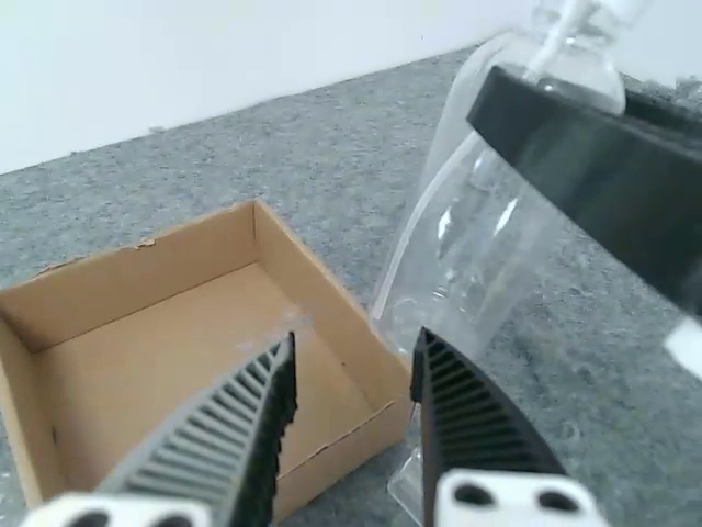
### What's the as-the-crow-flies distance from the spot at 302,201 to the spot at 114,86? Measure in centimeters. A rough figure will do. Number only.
18

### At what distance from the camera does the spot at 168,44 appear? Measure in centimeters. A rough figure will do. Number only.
42

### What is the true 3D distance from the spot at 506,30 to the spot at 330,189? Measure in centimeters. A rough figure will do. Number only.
43

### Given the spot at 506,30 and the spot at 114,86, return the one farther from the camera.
spot at 506,30

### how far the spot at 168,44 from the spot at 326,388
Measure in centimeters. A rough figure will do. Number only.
32

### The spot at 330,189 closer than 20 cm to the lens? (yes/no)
No.

